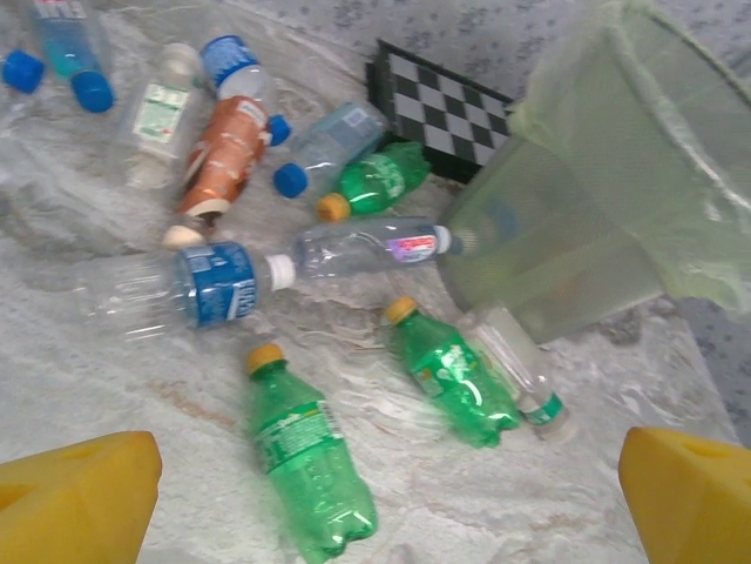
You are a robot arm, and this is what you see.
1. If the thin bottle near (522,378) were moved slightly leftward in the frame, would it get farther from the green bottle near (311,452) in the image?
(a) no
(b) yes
a
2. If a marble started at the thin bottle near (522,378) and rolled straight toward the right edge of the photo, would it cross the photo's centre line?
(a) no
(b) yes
a
